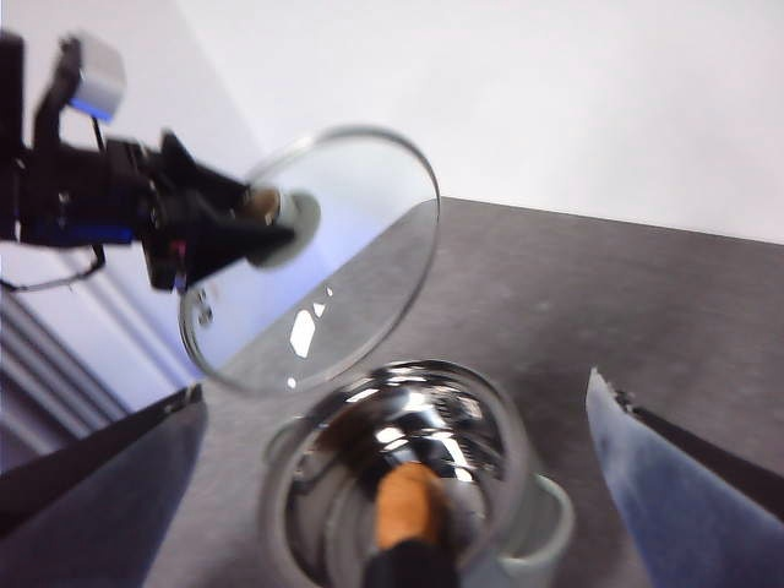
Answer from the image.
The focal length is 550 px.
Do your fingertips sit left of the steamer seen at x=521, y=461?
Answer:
Yes.
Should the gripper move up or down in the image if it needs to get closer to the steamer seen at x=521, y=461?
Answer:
Down.
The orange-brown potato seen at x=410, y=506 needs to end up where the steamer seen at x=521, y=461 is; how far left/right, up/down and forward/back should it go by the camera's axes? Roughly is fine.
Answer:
Right 81 millimetres, then up 59 millimetres, then back 65 millimetres.
